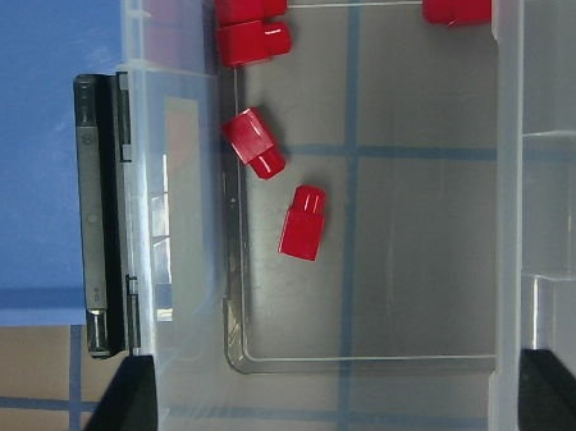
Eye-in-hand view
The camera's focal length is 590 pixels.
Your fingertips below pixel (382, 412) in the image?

No.

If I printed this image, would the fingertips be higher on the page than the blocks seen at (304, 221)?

No.

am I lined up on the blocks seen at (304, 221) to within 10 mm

no

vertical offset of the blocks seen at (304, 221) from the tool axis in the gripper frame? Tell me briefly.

It's 33 mm down in the gripper's frame.

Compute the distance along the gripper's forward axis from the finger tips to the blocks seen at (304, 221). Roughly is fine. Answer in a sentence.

Moving straight along its axis, the tool tip reaches the level of the blocks seen at (304, 221) after 308 mm.

